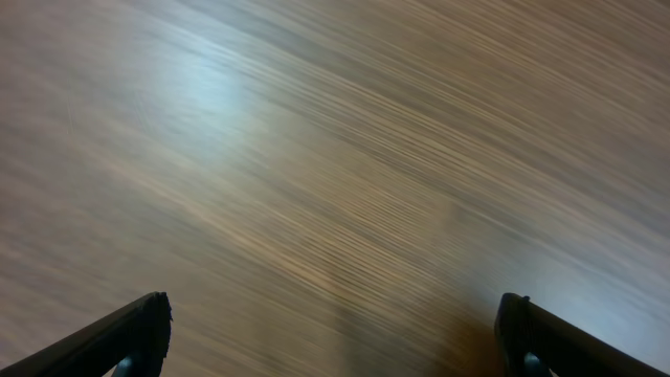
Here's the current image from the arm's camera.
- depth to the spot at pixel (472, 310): 24.1 centimetres
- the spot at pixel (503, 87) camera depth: 23.7 centimetres
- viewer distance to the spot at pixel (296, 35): 23.6 centimetres
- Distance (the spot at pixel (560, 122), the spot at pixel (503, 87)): 4.8 centimetres
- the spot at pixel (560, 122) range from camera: 23.7 centimetres
